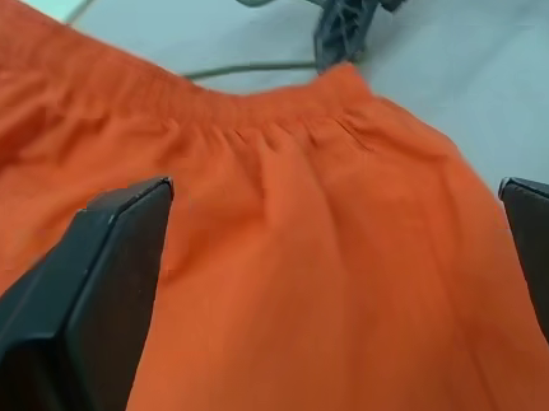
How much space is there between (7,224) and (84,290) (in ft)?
0.61

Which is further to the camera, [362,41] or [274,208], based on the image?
[362,41]

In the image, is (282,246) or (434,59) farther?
(434,59)

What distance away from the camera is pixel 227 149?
0.797 feet

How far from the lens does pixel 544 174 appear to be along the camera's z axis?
23.2 centimetres

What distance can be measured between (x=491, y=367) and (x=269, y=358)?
7.6 centimetres

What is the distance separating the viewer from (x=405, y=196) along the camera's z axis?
215 mm

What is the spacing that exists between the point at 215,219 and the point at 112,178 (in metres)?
0.05

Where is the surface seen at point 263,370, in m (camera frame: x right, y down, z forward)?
(-0.004, 0.059, 0.182)

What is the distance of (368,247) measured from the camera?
0.20m

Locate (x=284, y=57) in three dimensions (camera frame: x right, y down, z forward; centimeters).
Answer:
(0.7, -10.1, 33.4)

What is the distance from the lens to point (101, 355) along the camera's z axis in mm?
69

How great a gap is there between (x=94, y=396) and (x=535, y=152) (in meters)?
0.24

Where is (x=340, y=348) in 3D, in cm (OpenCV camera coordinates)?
(2.3, 5.0, 17.8)

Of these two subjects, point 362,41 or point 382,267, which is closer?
point 382,267

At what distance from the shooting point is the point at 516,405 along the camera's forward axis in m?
0.16

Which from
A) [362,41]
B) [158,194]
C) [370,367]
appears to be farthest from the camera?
[362,41]

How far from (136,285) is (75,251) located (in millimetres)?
14

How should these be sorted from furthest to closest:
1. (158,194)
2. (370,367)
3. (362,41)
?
(362,41)
(370,367)
(158,194)

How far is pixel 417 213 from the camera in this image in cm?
20.9

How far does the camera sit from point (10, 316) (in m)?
0.06

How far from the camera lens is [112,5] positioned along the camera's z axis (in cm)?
43.0

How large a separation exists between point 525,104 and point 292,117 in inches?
5.12
